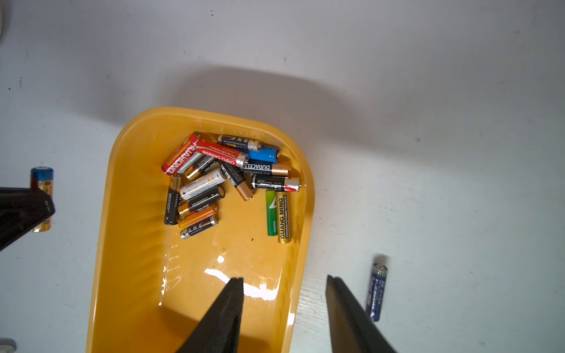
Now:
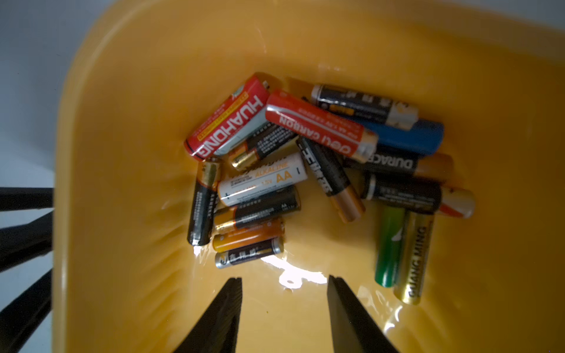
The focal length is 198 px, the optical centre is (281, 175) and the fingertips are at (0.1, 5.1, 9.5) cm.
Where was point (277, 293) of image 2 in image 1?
[215, 250]
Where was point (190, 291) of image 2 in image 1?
[164, 258]
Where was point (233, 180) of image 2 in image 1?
[187, 184]
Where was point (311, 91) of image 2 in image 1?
[218, 138]
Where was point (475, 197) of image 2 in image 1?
[300, 179]
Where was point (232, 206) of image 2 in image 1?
[188, 200]
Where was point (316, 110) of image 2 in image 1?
[218, 146]
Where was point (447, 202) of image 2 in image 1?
[286, 183]
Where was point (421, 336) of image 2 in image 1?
[292, 261]
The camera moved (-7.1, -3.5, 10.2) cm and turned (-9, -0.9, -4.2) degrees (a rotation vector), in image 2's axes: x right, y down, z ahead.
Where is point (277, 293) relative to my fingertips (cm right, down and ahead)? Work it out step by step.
Same point in image 1: (215, 250)
Lens distortion: small
Without the rotation = (215, 250) rotated by (9, 0.9, 4.2) degrees = (217, 211)
Disparity in y = 211 − 293 = -82 px
Pixels from centre = 211 − 175 = 36 px
Depth = (focal length × move down − pixels from centre × move ahead) / disparity = (198 × (-3.5) − 36 × 10.2) / (-82) = (-693 − 367.2) / (-82) = -1060.2 / (-82) = 12.9 cm
Right of the camera ≈ -0.3 cm
Down from the camera ≈ 7.2 cm
From the fingertips = (right, down, depth) − fingertips = (-0.3, 7.2, 12.9) − (0.1, 5.1, 9.5) = (-0.4, 2.1, 3.4) cm
Between the fingers? no
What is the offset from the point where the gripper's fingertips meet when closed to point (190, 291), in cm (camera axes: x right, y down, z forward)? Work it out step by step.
Same point in image 1: (164, 258)
Lens distortion: small
Without the rotation = (164, 258) rotated by (9, 0.9, 4.2) degrees = (169, 215)
Disparity in y = 215 − 291 = -76 px
Pixels from centre = 215 − 175 = 40 px
Depth = (focal length × move down − pixels from centre × move ahead) / disparity = (198 × (-3.5) − 40 × 10.2) / (-76) = (-693 − 408) / (-76) = -1101 / (-76) = 14.5 cm
Right of the camera ≈ -6.7 cm
Down from the camera ≈ 8.0 cm
From the fingertips = (right, down, depth) − fingertips = (-6.7, 8.0, 14.5) − (0.1, 5.1, 9.5) = (-6.8, 2.9, 5.0) cm
Between the fingers? no
